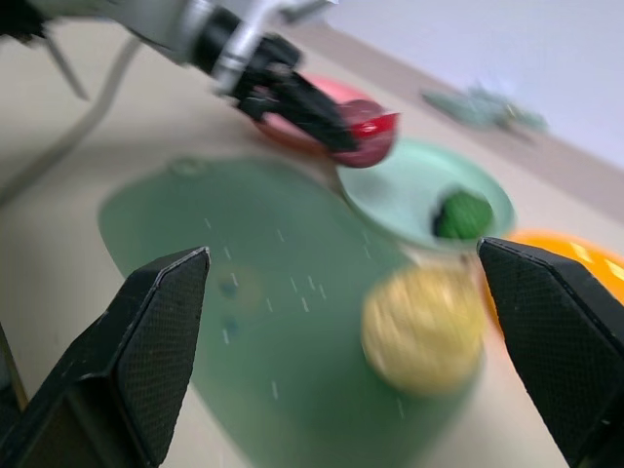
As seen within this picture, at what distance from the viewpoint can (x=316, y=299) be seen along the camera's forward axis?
28.5 cm

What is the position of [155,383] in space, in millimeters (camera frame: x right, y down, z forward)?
(-27, 26, 67)

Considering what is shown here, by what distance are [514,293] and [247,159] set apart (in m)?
0.355

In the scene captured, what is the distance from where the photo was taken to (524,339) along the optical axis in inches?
3.21

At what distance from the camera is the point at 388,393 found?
0.240 m

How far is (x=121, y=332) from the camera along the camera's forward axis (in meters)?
0.061

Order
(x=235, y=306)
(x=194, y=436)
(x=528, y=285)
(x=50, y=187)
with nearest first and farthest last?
1. (x=528, y=285)
2. (x=194, y=436)
3. (x=235, y=306)
4. (x=50, y=187)

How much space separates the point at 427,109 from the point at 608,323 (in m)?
0.633

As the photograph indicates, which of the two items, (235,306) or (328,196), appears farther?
(328,196)

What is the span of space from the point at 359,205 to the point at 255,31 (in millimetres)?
176

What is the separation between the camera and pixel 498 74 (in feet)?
2.292

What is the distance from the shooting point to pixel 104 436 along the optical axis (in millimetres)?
57

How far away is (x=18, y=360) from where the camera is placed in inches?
8.67

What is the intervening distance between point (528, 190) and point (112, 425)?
1.747 ft

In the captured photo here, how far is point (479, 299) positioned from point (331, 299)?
0.111 m

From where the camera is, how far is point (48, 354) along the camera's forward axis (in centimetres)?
22.5

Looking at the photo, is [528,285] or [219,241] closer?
[528,285]

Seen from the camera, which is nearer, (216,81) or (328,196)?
(216,81)

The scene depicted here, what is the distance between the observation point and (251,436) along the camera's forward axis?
20.9 cm

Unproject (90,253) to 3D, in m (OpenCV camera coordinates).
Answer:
(-0.161, 0.016, 0.284)

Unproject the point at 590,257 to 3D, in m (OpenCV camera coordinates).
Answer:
(0.275, 0.024, 0.374)

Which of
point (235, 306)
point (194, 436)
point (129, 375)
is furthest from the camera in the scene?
point (235, 306)

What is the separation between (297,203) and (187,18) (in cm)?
17.5
